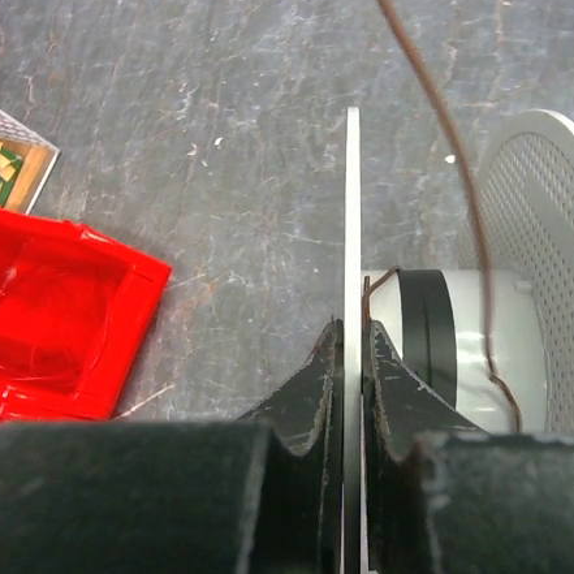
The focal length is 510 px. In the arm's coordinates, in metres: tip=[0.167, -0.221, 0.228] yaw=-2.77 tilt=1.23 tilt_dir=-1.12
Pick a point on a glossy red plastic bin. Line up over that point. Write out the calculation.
Glossy red plastic bin: at (48, 303)
Spot straight below the gripper: (426, 402)
Error right in the picture ≈ -0.310 m
Error up in the picture ≈ 0.088 m
Picture right, in the arm's axes = (cos(yaw), sin(yaw)) = (cos(-2.77), sin(-2.77)) = (-0.932, -0.363)
Picture up, in the arm's axes = (-sin(yaw), cos(yaw)) = (0.363, -0.932)
Move = error right × picture right + error up × picture up = -0.310 × (-0.932, -0.363) + 0.088 × (0.363, -0.932) = (0.321, 0.031) m
Goal = tip + move = (0.167, -0.221) + (0.321, 0.031) = (0.488, -0.190) m
Length of the move = √(0.321² + 0.031²) = 0.322 m
Lined up already (within 0.02 m)? 0.322 ≥ 0.02, so no
